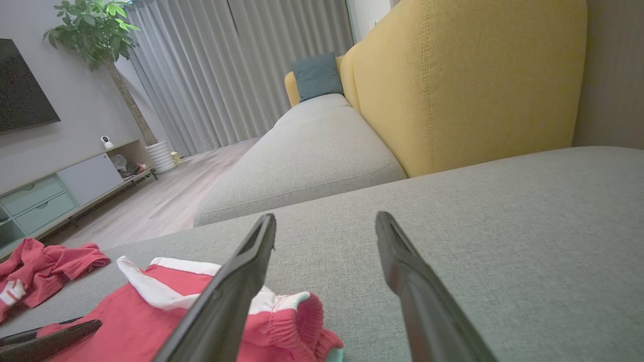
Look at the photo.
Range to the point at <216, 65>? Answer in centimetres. about 334.4 centimetres
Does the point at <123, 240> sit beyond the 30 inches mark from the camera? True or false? true
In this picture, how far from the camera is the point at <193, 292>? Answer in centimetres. about 25.1 centimetres
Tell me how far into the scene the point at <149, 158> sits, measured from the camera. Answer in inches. about 115.4 inches
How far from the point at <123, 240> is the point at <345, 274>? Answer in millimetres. about 1845 millimetres
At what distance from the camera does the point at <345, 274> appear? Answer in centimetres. about 23.0 centimetres
